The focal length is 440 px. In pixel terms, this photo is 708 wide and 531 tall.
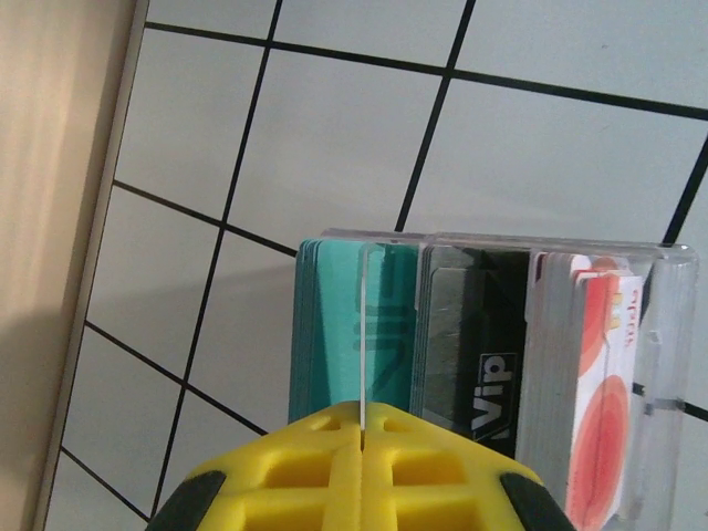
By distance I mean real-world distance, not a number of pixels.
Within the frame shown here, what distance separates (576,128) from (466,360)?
0.10 meters

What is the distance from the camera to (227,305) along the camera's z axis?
24.7cm

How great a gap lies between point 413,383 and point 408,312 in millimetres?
22

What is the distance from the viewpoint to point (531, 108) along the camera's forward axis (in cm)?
17.6

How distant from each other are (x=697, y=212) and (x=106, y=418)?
1.131 ft

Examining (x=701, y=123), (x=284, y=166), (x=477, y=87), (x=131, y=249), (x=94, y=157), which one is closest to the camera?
(x=701, y=123)

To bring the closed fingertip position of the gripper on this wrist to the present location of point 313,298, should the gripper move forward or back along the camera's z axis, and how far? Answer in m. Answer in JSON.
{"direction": "forward", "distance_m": 0.038}

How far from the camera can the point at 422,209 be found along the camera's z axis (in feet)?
0.65

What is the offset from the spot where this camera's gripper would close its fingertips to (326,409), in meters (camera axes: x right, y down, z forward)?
(-0.006, -0.006, -0.006)

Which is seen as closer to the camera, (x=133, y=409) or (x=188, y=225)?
(x=188, y=225)

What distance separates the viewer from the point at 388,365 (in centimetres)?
14.0

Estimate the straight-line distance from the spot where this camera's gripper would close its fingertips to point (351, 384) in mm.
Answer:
41

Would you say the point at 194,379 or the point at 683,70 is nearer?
the point at 683,70

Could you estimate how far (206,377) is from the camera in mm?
255

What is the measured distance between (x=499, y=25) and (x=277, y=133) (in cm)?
11.6

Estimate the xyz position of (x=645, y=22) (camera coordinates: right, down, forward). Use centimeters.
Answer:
(10.7, -9.0, 15.8)

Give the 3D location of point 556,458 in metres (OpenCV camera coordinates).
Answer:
(0.058, 0.054, 0.123)

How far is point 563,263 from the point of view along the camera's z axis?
0.12 metres

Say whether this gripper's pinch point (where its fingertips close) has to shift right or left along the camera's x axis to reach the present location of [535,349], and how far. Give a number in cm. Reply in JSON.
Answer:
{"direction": "right", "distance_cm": 5.1}

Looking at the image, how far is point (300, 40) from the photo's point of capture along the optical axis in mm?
221

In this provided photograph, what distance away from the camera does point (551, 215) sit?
17.4 centimetres

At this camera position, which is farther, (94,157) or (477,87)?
(94,157)

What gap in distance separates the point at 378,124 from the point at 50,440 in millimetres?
339

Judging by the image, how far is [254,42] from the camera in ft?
0.77

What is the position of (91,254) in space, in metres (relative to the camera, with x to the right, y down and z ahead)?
(-0.180, -0.009, 0.299)

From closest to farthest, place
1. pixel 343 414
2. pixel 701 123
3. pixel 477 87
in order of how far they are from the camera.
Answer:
pixel 343 414
pixel 701 123
pixel 477 87

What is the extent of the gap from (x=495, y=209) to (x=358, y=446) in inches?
5.38
